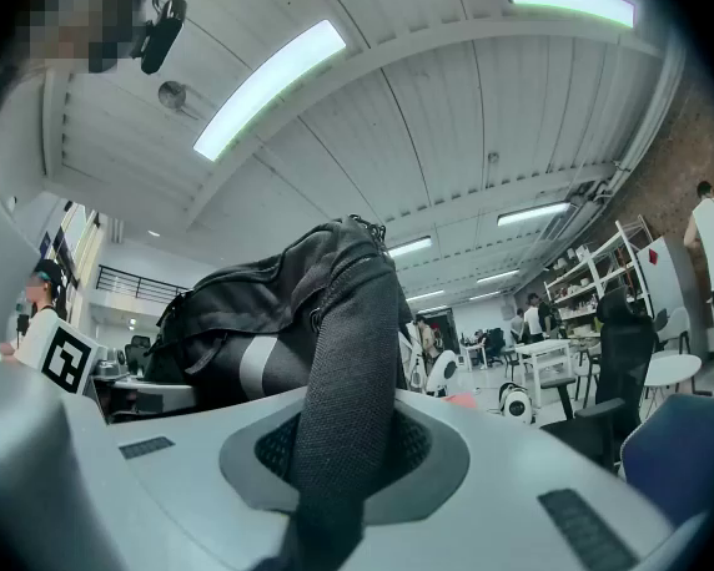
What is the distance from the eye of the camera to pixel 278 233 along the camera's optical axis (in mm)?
2680

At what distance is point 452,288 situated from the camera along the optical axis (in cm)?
571.0

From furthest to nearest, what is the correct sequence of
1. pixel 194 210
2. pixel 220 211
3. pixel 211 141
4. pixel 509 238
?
pixel 509 238 > pixel 220 211 > pixel 194 210 > pixel 211 141

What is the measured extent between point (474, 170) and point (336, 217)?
187.8 cm

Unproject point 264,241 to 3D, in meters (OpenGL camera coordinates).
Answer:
(-1.479, 0.722, -2.798)

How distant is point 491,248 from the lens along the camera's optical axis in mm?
3831

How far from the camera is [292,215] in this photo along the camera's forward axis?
2370mm

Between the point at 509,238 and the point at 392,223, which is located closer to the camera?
the point at 392,223

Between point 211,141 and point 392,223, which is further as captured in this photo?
point 392,223

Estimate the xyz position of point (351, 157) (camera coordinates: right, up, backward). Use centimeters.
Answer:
(-4.8, 128.8, -170.9)

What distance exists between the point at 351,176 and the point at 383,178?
1.230ft

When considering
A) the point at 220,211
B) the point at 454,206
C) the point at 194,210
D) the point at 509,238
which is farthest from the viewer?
the point at 509,238

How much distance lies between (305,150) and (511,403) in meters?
3.38

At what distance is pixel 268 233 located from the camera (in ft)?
8.70

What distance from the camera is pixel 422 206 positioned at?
2492 millimetres

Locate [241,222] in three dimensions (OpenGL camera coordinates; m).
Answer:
(-1.579, 0.887, -2.295)

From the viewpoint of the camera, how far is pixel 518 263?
4.77 m

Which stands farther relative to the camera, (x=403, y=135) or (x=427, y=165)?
(x=427, y=165)

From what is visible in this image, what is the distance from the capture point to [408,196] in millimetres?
2295

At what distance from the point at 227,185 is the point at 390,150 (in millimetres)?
1764

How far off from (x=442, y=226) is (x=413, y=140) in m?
1.70

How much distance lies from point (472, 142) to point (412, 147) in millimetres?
661

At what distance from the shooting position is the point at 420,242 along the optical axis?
2.69m
